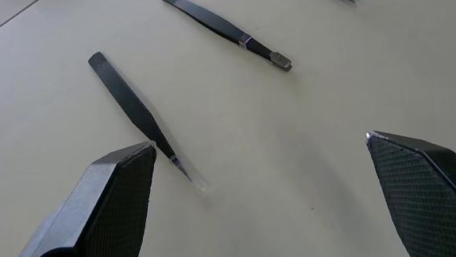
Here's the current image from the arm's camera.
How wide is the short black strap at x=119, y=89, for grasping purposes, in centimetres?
1.2 cm
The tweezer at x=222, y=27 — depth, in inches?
7.9 in
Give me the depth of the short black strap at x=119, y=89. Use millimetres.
196 mm
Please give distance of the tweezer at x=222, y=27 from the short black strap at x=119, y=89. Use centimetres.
7.6 cm
